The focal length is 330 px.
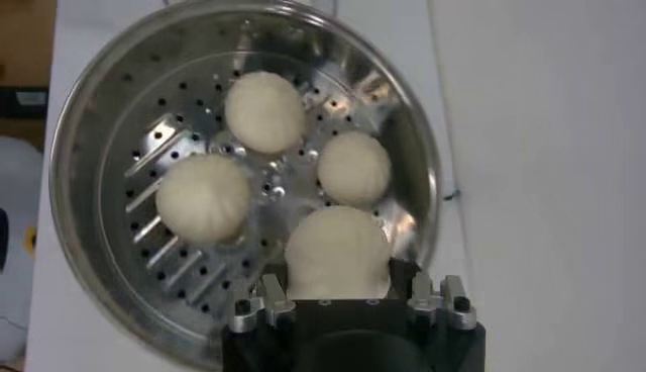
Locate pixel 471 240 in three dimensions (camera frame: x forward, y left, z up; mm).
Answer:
(549, -242, -79)

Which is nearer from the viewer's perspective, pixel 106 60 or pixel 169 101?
pixel 106 60

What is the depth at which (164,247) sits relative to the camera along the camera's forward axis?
0.927 feet

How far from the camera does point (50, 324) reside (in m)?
0.368

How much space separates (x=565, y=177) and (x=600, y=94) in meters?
0.240

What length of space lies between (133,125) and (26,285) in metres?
0.747

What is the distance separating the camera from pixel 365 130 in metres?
0.354

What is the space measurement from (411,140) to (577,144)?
555mm

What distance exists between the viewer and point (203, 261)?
29.0 centimetres

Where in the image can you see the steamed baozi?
(336, 253)

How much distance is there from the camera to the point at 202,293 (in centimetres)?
28.4

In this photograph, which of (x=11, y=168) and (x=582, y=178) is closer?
(x=582, y=178)

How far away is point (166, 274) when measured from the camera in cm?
27.8

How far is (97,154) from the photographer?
269 mm

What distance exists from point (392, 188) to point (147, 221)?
22.9cm

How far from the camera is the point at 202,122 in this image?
0.317 m

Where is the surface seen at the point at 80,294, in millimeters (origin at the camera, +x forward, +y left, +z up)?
(382, 285, -119)

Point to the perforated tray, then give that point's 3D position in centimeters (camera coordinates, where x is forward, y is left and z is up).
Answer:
[151, 152], at (29.7, 15.6, 3.6)

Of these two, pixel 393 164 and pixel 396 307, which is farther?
pixel 393 164
